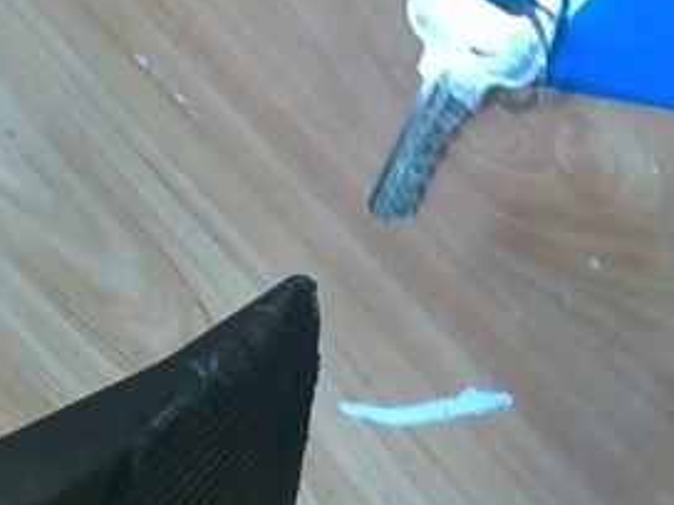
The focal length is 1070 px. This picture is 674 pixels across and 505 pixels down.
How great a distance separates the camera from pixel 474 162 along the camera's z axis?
18.3 centimetres

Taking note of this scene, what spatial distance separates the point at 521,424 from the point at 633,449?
20 mm

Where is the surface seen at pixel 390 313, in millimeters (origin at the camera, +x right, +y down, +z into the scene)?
(10, 11, 198)

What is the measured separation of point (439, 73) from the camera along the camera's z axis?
7.02 inches

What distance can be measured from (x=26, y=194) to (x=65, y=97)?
2.2cm

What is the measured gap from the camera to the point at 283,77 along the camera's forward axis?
0.194m

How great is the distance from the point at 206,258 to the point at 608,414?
0.080 m

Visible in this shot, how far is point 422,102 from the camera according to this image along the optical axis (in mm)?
182

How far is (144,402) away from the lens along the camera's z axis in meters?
0.105

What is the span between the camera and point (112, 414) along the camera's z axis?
3.99 inches

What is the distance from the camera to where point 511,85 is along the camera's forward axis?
0.570 feet

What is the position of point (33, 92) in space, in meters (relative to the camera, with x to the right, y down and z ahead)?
(-0.056, -0.031, 0.216)

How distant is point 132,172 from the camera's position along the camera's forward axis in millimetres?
212

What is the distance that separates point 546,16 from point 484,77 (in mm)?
15

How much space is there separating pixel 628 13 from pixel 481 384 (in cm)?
7.2

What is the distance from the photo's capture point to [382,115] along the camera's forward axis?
18.8 cm

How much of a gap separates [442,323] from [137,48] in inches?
2.97

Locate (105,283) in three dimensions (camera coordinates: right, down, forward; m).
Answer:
(-0.043, 0.006, 0.221)
